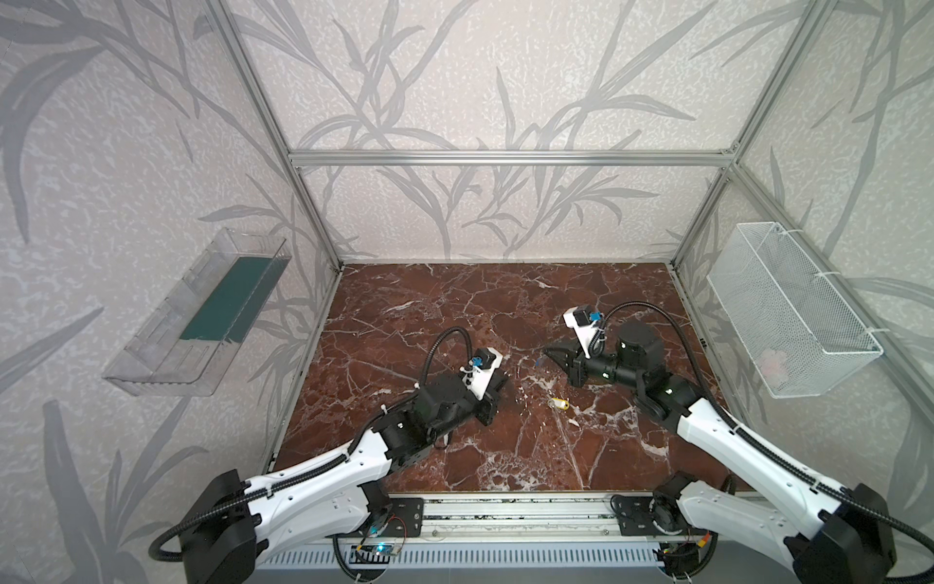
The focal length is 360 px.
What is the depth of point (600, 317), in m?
0.638
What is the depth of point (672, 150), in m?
0.978
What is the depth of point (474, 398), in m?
0.663
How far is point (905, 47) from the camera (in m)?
0.596
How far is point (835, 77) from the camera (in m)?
0.716
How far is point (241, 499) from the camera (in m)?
0.419
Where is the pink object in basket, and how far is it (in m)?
(771, 361), 0.758 m
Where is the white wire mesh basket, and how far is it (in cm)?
(809, 350), 62.1 cm
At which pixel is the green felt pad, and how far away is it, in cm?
(233, 304), 64.5 cm
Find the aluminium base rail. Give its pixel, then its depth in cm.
(576, 515), 77.0 cm
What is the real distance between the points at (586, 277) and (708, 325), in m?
0.400
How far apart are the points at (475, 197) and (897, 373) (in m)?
0.967
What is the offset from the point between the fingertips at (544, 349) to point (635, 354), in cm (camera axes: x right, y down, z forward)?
12.6, -1.7, -16.0
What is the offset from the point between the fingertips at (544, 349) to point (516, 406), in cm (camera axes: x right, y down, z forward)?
-4.5, 17.3, 17.0
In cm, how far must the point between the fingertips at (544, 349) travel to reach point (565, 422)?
26.1
